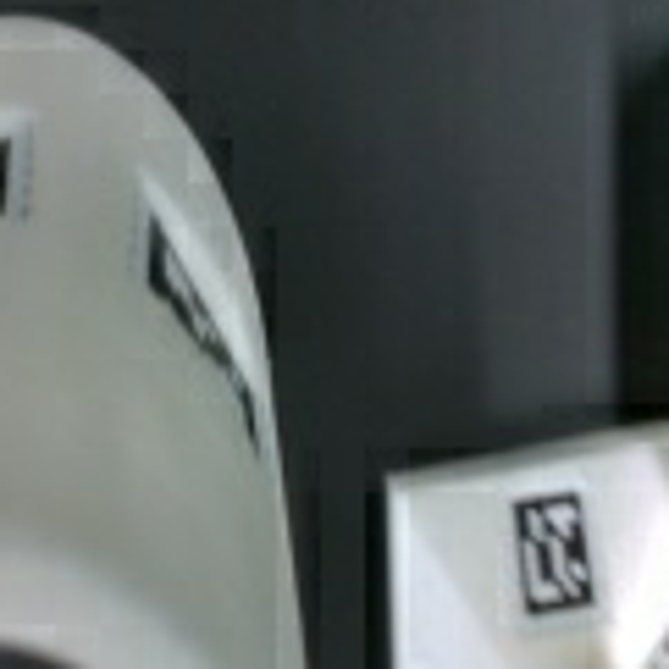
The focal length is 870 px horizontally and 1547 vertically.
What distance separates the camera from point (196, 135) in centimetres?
25.0

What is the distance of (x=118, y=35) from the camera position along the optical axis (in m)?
0.243

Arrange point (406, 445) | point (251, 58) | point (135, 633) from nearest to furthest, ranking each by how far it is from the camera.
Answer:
point (135, 633) < point (251, 58) < point (406, 445)

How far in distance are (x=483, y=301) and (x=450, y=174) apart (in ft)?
0.079

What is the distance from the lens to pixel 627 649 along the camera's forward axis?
0.259 metres

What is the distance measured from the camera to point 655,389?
0.278 metres

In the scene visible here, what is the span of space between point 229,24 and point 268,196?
0.097 ft

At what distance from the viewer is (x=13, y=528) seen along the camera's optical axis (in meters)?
0.071

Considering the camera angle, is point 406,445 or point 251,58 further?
point 406,445

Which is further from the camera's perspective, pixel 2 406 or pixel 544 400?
pixel 544 400

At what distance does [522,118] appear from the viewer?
0.262 metres

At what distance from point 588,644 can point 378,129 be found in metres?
0.102

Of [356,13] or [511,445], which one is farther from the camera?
[511,445]

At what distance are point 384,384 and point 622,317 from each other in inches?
2.82

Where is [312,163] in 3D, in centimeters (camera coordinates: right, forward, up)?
(-0.6, 25.5, 2.8)

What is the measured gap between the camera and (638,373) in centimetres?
27.6

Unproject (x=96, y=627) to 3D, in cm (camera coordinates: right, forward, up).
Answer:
(-2.0, 7.3, -1.4)

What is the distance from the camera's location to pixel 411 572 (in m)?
0.263

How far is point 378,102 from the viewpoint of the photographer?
256mm

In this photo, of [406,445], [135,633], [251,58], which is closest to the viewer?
[135,633]

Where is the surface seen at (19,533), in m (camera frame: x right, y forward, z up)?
(-0.027, 0.071, -0.009)

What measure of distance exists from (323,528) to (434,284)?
2.10 inches

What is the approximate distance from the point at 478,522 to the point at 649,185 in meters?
0.075
